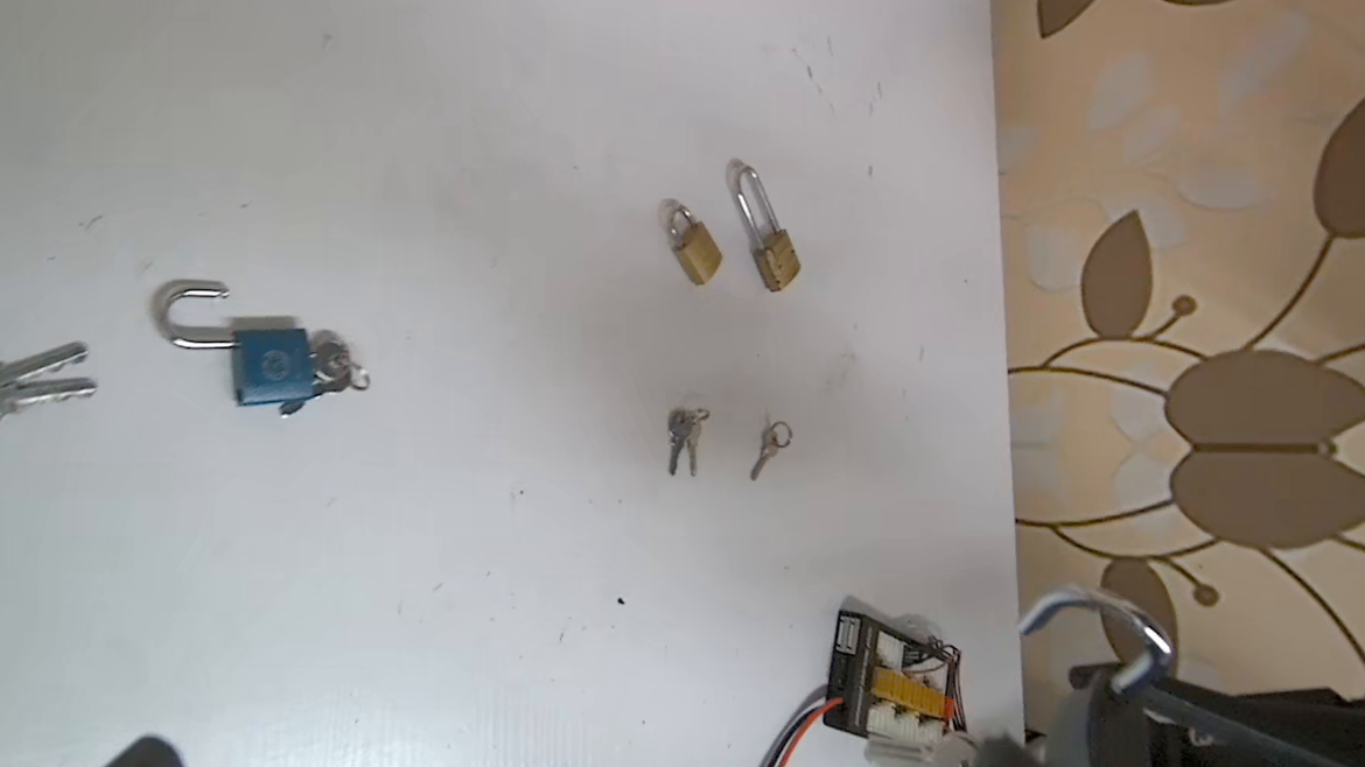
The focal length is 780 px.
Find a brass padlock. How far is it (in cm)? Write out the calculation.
Pixel: (774, 245)
Opposite edges: (744, 164), (786, 287)
Size in pixels = √((786 - 744)² + (287 - 164)²) = 130 px
True size ≈ 7.6 cm
Depth = focal length × true size / size in pixels = 780 × 7.6 / 130 = 45.6 cm
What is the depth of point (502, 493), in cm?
34.3
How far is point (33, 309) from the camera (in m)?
0.236
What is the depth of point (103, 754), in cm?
23.8
